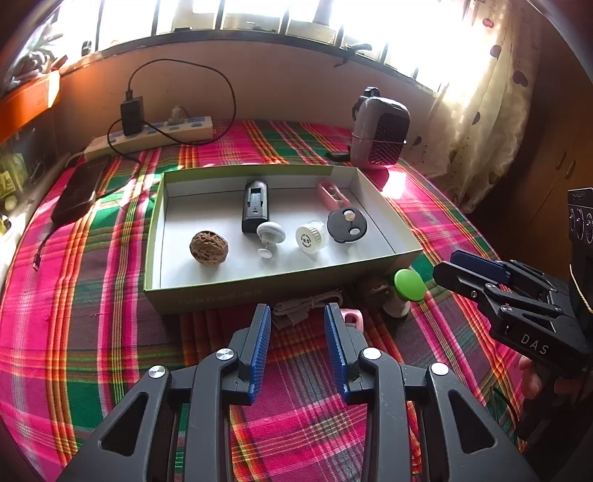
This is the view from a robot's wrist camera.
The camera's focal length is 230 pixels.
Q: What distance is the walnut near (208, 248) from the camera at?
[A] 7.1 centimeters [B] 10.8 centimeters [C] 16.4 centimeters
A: [C] 16.4 centimeters
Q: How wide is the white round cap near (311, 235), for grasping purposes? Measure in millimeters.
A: 29 millimeters
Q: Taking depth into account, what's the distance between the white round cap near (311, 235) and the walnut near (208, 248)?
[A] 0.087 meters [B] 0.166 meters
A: [A] 0.087 meters
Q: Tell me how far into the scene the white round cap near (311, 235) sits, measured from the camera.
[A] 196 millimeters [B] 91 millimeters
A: [A] 196 millimeters
